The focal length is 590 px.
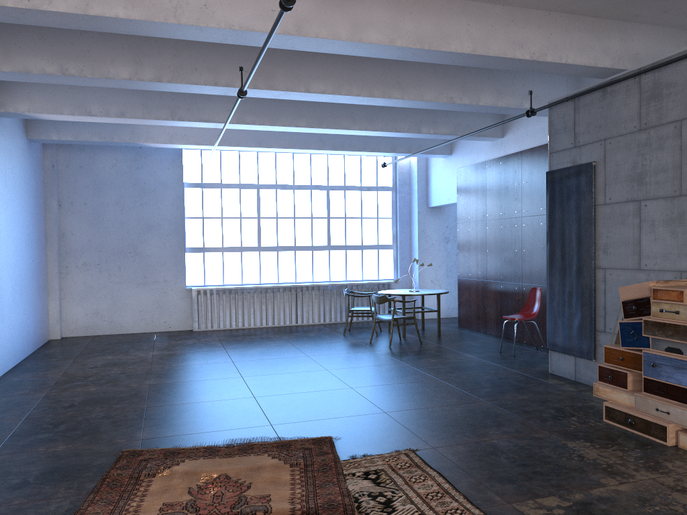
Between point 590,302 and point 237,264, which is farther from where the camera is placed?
point 237,264

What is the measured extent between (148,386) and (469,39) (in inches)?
207

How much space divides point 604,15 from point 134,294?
952 cm

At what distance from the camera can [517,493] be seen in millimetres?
3817

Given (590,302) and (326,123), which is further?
(326,123)

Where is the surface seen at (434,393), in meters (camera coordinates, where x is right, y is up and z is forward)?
(0.71, -1.34, 6.45)

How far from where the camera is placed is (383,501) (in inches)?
145

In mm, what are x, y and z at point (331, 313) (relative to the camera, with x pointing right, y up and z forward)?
(-797, -927, 12801)

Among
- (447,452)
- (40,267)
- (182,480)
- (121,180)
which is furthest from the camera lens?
(121,180)

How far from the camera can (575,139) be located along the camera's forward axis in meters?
6.86

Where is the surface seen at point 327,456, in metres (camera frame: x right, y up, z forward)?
(-0.31, -1.38, 4.40)

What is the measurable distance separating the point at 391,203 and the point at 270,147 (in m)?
3.59

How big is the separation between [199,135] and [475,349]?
237 inches

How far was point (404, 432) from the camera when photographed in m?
5.11

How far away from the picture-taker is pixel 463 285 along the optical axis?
11.7 metres

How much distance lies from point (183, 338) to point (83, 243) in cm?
280

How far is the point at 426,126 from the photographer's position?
977 cm

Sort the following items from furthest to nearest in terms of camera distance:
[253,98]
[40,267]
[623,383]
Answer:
[40,267] → [253,98] → [623,383]

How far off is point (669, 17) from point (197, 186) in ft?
29.4

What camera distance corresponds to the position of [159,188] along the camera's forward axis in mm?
11822

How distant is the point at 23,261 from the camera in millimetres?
9156

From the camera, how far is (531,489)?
3880 millimetres
